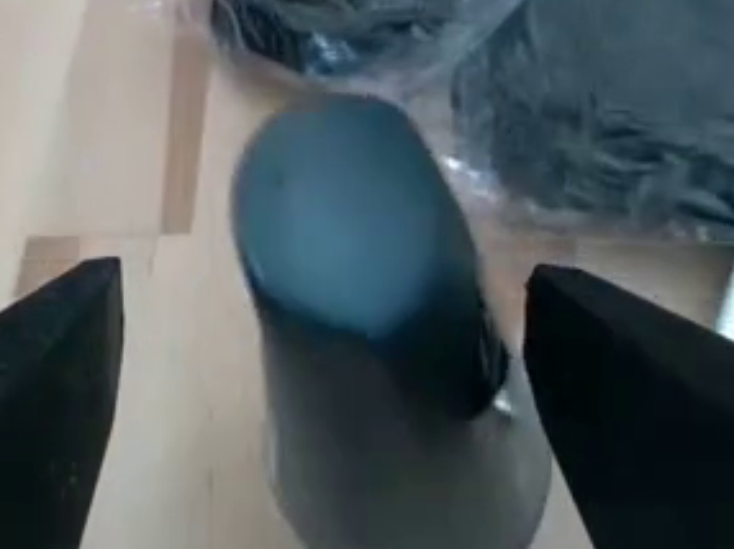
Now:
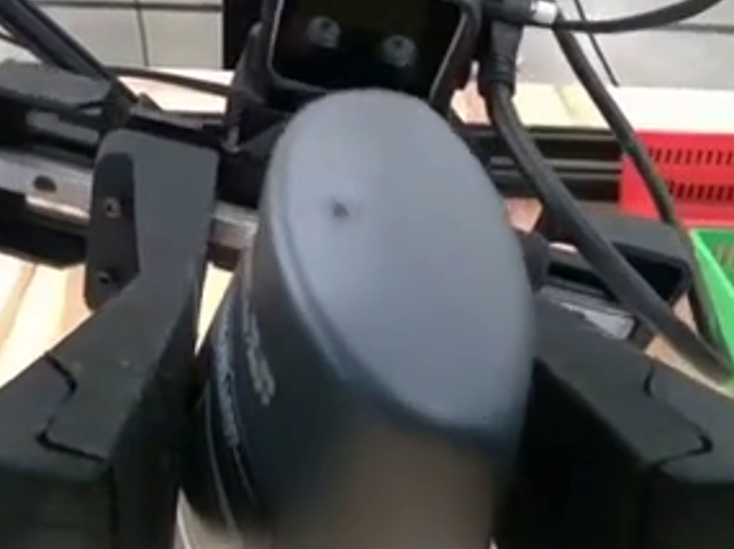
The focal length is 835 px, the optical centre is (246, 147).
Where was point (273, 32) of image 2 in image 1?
moved
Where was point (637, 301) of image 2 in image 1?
moved
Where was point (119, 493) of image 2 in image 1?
on the gripper
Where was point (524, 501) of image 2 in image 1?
on the gripper
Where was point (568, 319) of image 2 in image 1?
on the gripper
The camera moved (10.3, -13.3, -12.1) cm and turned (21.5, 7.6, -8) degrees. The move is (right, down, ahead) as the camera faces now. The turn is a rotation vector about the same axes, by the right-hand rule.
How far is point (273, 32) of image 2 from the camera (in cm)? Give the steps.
Match in image 1: it moved, so can't triangulate
Depth by eye: about 20.2 cm
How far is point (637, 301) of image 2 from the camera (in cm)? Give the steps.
Match in image 1: it moved, so can't triangulate
Depth by eye: about 19.6 cm
